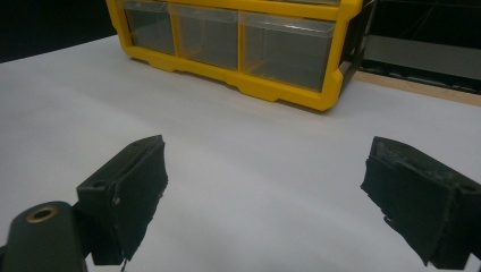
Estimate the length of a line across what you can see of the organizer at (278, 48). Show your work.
True span: about 39.0 cm
Edges: (128, 54), (361, 54)
Span in pixels = 361 - 128 = 233 px
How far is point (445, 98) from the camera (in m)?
0.339
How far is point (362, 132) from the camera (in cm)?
27.5
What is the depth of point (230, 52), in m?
0.340
